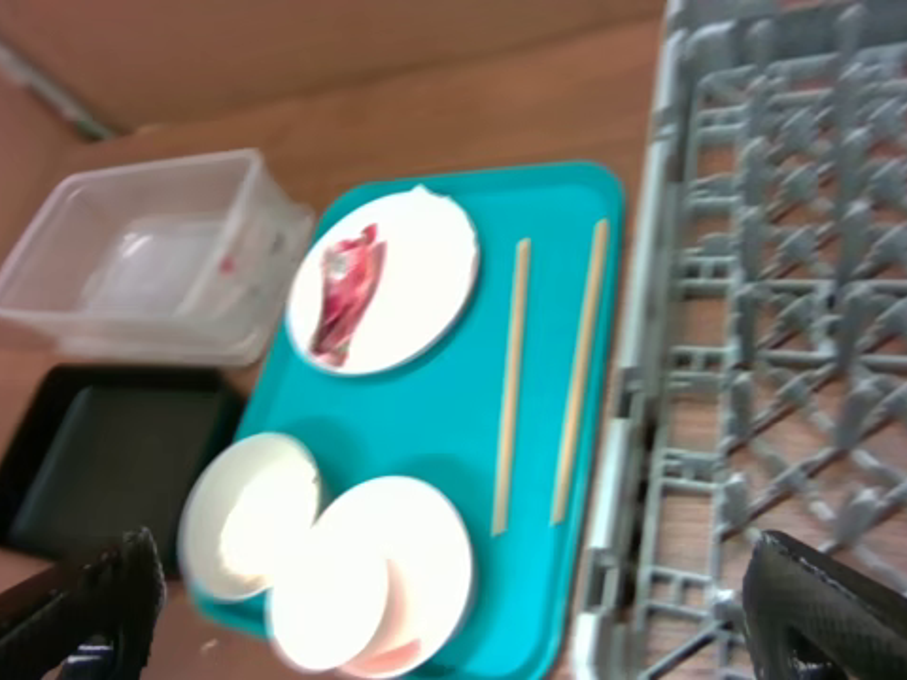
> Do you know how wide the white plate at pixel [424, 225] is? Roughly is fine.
Roughly 19 centimeters.
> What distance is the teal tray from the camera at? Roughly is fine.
Depth: 49 centimeters.
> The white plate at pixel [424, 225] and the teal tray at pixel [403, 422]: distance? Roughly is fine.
Approximately 18 centimeters.
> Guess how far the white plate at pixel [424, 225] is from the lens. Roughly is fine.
The camera is 56 centimeters from the white plate at pixel [424, 225].
